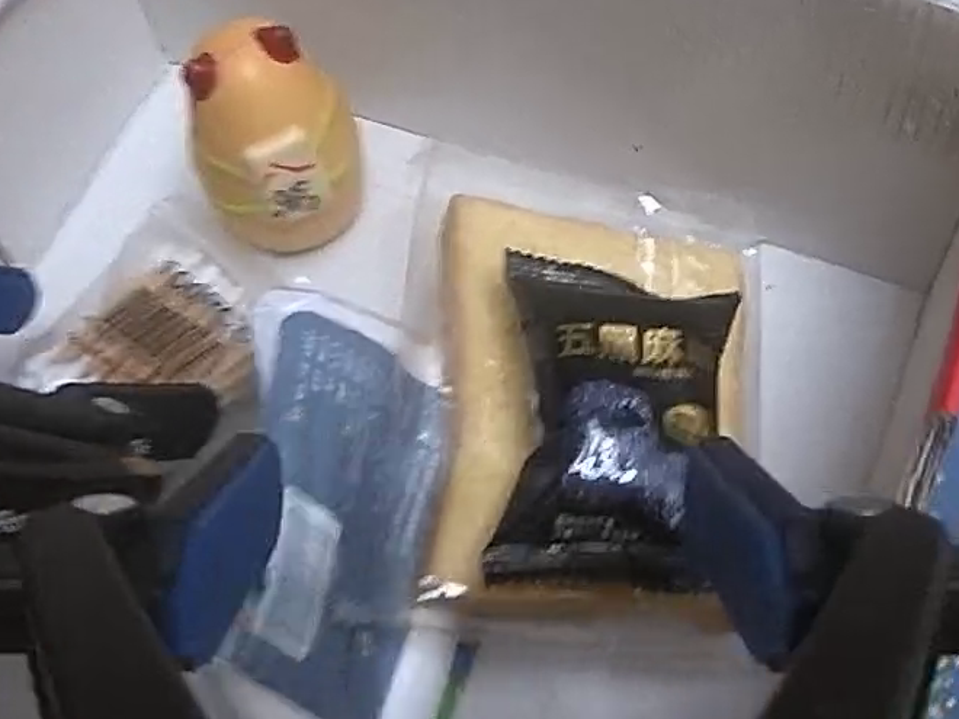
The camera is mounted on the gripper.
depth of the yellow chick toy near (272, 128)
28.8 cm or so.
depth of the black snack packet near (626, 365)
23.4 cm or so.
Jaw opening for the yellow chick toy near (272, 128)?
Around 4.6 cm, I'd say.
